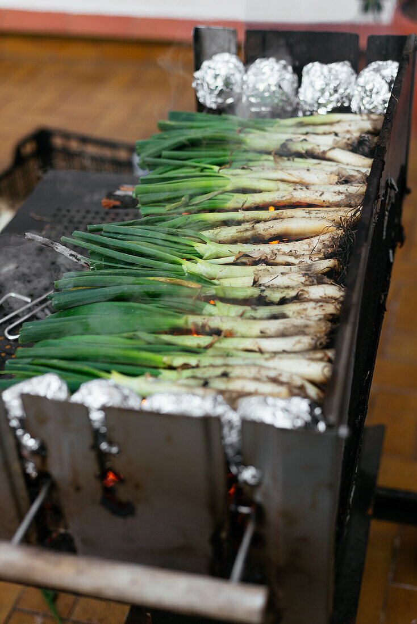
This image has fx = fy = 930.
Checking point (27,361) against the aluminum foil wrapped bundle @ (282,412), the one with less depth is the aluminum foil wrapped bundle @ (282,412).
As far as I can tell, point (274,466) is 0.960 metres from the camera.
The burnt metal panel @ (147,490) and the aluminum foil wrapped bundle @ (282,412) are 0.173 metres apart.
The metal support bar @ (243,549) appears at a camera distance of 0.987 metres.
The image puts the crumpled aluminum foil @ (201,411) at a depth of 1.046 metres.
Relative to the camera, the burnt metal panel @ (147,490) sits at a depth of 1.024 metres.
